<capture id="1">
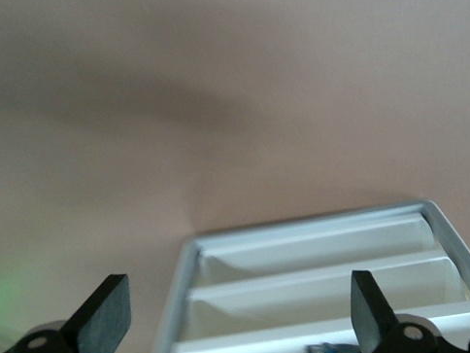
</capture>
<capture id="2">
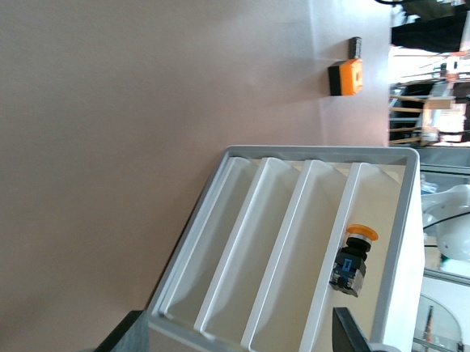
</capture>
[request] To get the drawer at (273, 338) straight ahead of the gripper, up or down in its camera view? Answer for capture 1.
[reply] down
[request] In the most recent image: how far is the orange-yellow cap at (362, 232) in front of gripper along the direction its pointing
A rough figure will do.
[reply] ~8 in
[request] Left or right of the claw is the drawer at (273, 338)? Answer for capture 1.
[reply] right
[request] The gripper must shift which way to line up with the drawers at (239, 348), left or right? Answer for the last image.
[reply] left
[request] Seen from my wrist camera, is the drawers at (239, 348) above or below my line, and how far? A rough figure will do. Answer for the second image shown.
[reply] down: 5 in
